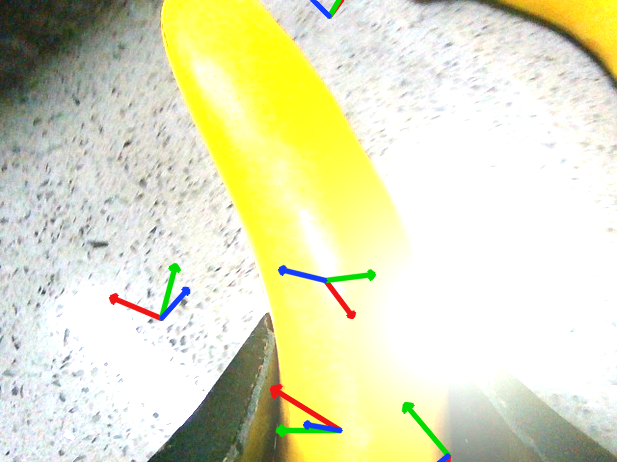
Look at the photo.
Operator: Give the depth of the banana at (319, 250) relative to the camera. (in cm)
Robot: 7.5 centimetres
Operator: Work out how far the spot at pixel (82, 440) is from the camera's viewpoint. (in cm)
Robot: 11.1 centimetres
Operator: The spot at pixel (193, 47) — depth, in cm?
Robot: 8.8 centimetres
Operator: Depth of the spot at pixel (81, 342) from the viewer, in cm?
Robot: 11.8 centimetres
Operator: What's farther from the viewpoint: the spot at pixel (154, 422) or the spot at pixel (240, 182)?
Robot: The spot at pixel (154, 422)
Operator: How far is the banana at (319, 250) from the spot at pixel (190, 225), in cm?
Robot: 7.1 centimetres
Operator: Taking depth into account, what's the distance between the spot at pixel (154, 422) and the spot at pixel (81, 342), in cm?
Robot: 3.3 centimetres
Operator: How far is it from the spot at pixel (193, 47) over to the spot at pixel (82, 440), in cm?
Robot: 11.3 centimetres
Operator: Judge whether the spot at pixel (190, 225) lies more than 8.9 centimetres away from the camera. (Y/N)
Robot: Y
